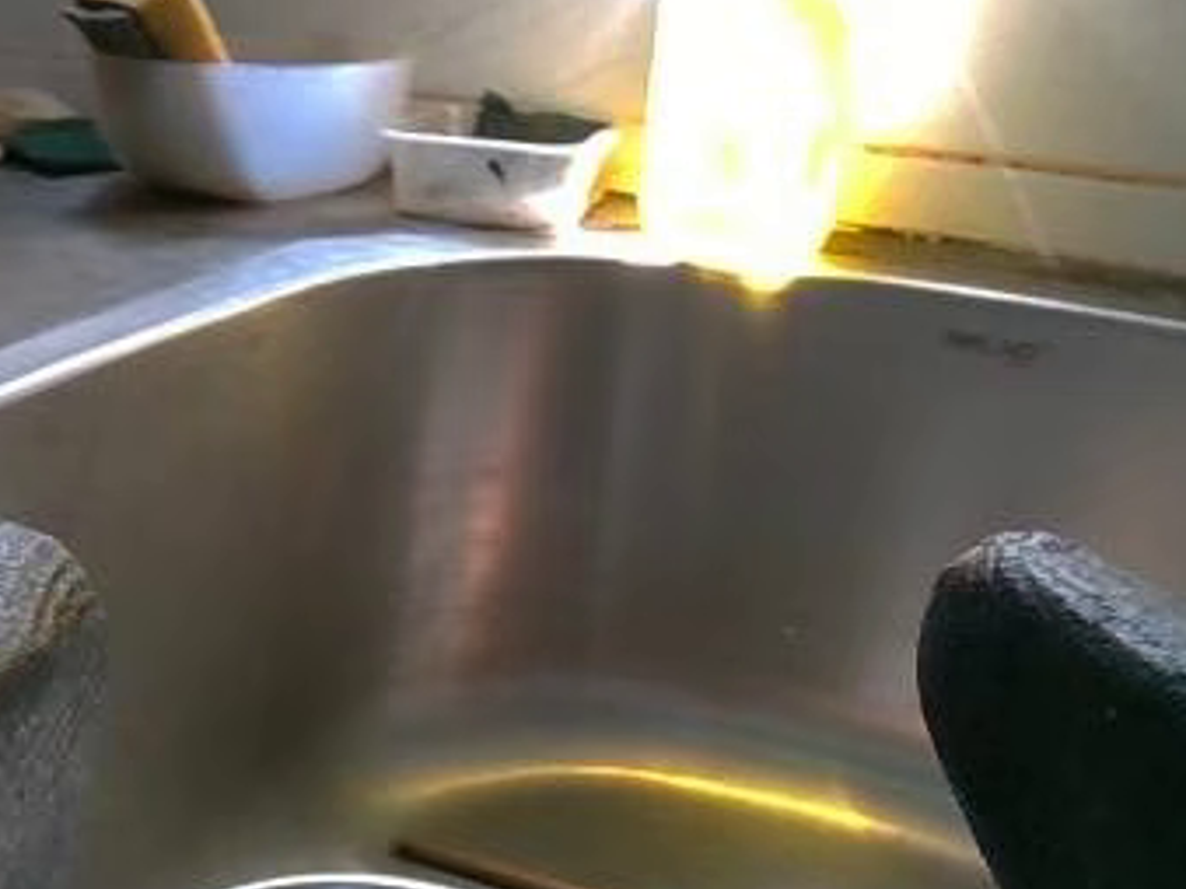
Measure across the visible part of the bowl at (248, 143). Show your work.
Physical span ≈ 5.2 cm
Edges: (247, 201), (250, 64)
Apparent span = √((250 - 247)² + (201 - 64)²) = 137 px
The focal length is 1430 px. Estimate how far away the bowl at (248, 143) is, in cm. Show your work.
Distance = focal length × physical span / apparent span = 1430 × 5.2 / 137 = 54.3 cm
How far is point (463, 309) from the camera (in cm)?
49.3
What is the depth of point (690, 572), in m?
0.535
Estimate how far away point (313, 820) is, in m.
0.473
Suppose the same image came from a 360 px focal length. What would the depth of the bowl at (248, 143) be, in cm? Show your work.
Distance = focal length × physical span / apparent span = 360 × 5.2 / 137 = 13.7 cm
